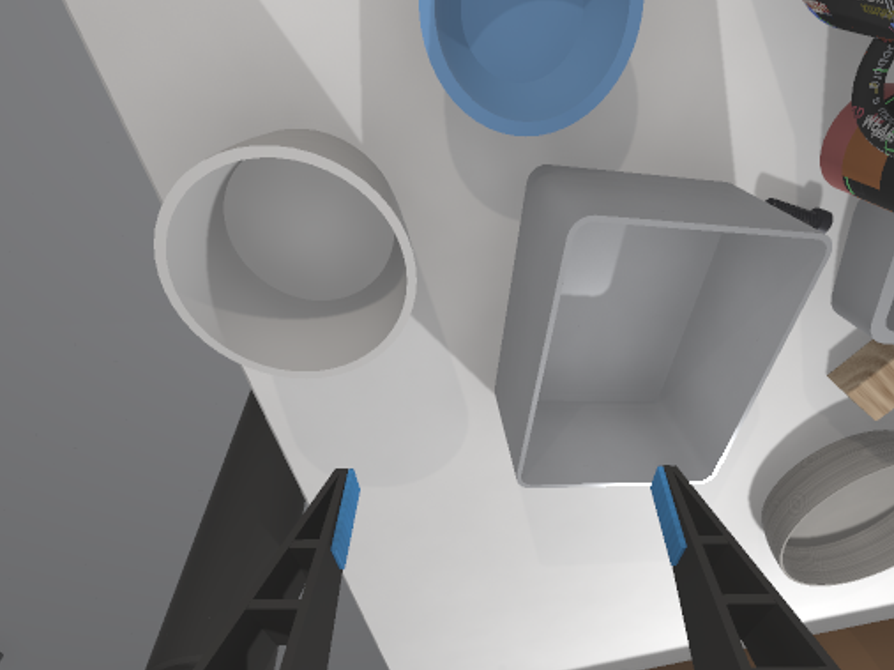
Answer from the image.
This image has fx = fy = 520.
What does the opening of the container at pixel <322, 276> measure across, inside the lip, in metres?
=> 0.077 m
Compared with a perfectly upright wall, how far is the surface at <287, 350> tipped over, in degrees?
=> 4°
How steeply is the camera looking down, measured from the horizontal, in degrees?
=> 59°
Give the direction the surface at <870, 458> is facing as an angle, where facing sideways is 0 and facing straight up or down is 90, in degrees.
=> 6°
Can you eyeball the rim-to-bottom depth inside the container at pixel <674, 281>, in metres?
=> 0.064 m
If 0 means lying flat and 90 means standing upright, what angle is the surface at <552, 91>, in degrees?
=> 57°
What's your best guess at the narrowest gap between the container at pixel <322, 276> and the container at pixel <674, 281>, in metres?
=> 0.048 m
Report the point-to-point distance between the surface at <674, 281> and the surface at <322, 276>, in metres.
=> 0.169 m
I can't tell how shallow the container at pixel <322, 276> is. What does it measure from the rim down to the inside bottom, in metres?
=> 0.050 m
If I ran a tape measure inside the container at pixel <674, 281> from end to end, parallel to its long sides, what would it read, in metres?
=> 0.122 m
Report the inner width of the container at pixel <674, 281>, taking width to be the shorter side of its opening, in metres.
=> 0.096 m
